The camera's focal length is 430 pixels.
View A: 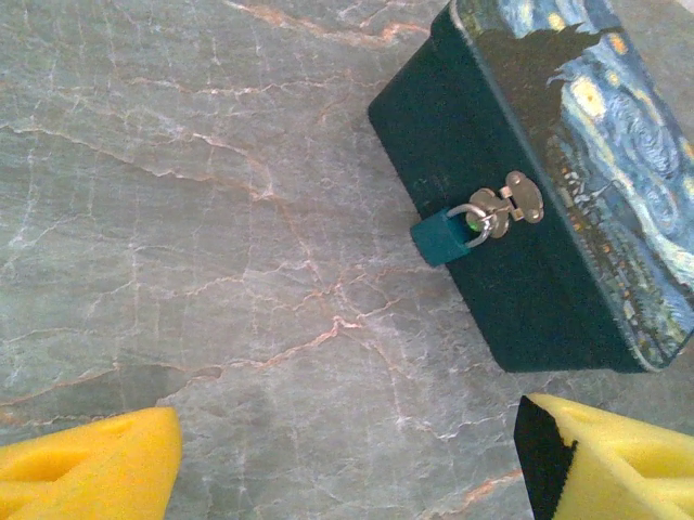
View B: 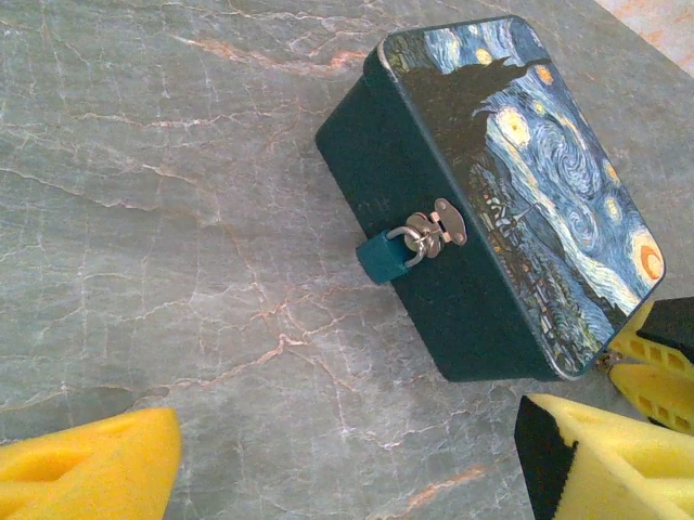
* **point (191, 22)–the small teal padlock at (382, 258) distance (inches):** 6
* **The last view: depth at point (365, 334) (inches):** 9
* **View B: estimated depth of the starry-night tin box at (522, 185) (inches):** 8
